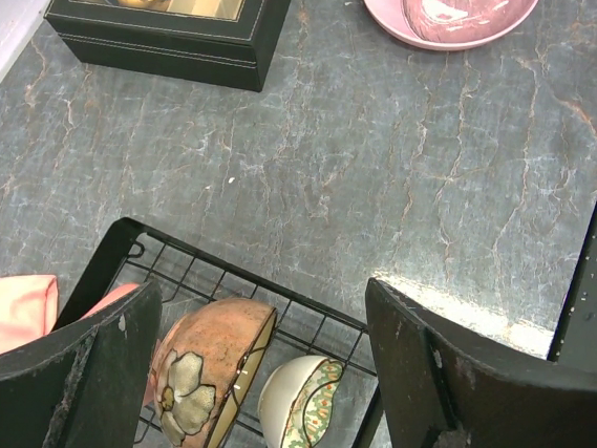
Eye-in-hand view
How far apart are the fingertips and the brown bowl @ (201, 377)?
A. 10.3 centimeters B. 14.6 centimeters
B. 14.6 centimeters
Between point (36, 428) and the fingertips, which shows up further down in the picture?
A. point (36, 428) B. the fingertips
A. point (36, 428)
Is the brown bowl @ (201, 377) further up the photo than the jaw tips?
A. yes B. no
B. no
